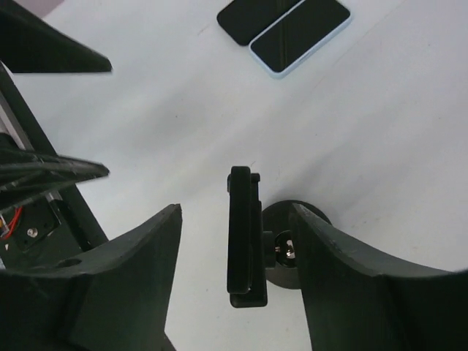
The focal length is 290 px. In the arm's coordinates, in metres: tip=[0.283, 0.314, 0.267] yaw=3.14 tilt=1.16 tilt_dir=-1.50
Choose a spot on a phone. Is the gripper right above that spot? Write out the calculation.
Phone: at (312, 22)
Spot straight below the gripper: (239, 213)
Error right in the image ~ 0.080 m
Error up in the image ~ 0.308 m
Image right, in the arm's axes = (cos(yaw), sin(yaw)) = (cos(3.14), sin(3.14)) = (-1.000, 0.002)
Image up, in the arm's axes = (-sin(yaw), cos(yaw)) = (-0.002, -1.000)
Move = error right * image right + error up * image up = 0.080 * (-1.000, 0.002) + 0.308 * (-0.002, -1.000) = (-0.081, -0.308) m
Target = tip + move = (0.283, 0.314) + (-0.081, -0.308) = (0.202, 0.006) m
Length of the move = sqrt((-0.081)**2 + (-0.308)**2) = 0.318 m
Lined up (within 0.02 m)? 0.318 >= 0.02, so no
